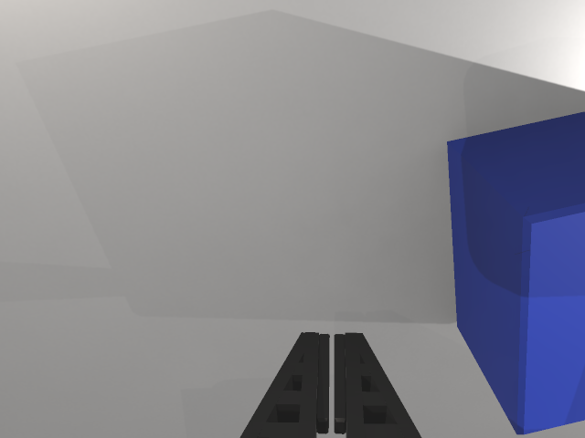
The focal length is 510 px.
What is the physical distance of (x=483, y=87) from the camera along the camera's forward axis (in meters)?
0.10

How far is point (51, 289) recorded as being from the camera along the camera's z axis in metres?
0.12

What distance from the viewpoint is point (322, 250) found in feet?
0.39

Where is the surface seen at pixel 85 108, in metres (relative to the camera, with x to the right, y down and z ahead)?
(-0.039, -0.021, 0.099)

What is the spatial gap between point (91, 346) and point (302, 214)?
61 millimetres

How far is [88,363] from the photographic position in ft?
0.42

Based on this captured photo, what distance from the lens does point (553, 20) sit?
0.10 meters

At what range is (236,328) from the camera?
128 millimetres

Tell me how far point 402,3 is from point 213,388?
104 millimetres

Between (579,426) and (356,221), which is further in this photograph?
(579,426)

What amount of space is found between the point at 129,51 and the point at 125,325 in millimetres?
64

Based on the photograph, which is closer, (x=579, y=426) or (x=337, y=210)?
(x=337, y=210)

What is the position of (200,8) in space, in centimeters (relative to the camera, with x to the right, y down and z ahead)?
(-1.6, -3.8, 9.2)

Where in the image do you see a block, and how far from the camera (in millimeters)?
(583, 263), 82 millimeters

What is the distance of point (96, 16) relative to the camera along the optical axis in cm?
9.2

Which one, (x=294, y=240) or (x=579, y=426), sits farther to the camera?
(x=579, y=426)

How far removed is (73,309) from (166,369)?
2.8 cm

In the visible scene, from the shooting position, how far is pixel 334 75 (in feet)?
0.33
